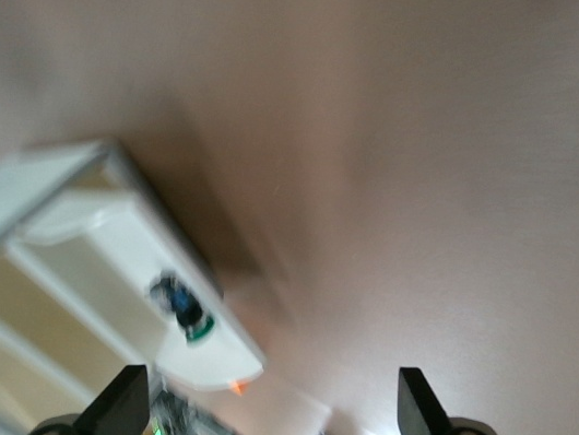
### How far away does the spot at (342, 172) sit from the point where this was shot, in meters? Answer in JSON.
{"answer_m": 0.335}

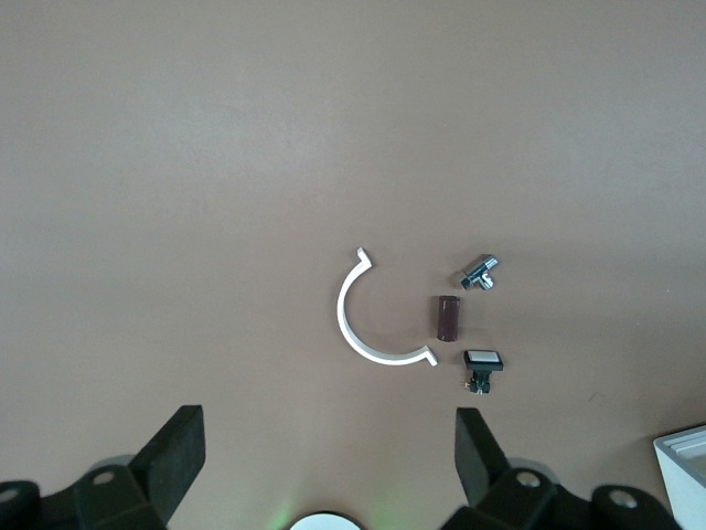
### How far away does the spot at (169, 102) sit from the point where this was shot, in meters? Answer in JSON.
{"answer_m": 0.592}

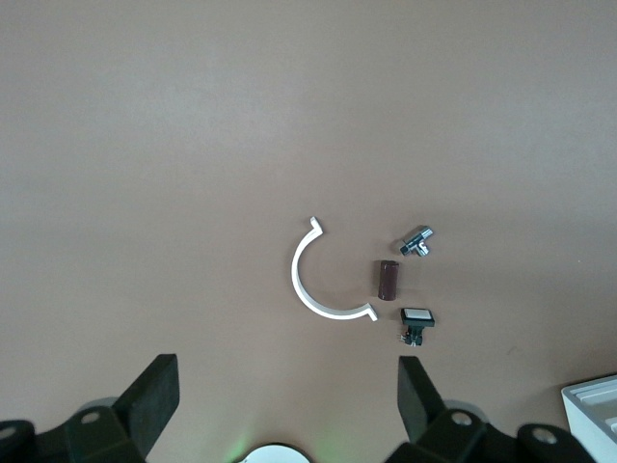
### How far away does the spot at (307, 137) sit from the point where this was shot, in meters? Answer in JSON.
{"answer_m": 0.587}

